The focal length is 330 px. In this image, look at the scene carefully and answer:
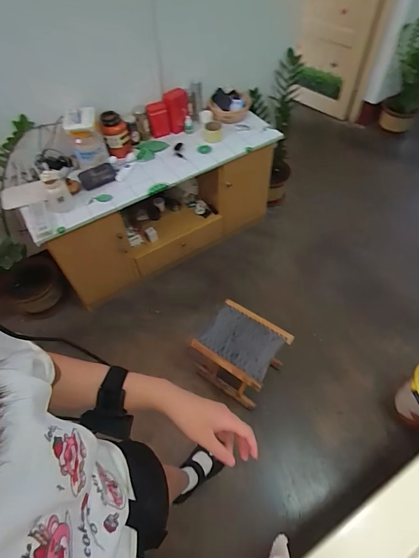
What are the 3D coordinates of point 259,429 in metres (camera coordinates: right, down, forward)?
(0.198, 0.599, 1.321)

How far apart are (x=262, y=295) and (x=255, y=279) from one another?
0.099 m

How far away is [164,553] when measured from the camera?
1.181 m

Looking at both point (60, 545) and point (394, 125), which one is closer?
point (60, 545)

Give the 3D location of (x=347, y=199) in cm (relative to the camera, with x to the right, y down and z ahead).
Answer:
(77.6, -44.8, 186.7)

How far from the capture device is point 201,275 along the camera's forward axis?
175.9 centimetres

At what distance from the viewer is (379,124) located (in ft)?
7.608

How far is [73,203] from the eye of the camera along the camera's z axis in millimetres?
1298

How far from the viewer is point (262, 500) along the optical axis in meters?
1.217

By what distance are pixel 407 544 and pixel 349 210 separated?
4.994 ft

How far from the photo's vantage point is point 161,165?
1420 millimetres

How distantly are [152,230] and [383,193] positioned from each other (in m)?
1.268

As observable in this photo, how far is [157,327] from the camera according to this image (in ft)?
5.407

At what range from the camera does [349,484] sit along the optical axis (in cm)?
122.5

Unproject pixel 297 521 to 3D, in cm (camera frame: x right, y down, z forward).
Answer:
(31.1, 85.6, 117.4)

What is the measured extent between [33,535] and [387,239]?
1.889 meters

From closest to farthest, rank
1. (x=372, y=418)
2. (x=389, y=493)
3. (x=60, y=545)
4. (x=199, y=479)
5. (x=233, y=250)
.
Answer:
(x=60, y=545) < (x=389, y=493) < (x=199, y=479) < (x=372, y=418) < (x=233, y=250)

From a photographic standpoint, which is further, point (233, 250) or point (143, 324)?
point (233, 250)

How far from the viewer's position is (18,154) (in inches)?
51.34

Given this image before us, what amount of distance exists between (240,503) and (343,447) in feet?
1.455

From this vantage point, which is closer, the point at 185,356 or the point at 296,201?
the point at 185,356

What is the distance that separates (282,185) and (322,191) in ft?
0.745

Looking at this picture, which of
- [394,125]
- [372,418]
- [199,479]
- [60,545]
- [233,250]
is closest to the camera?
[60,545]
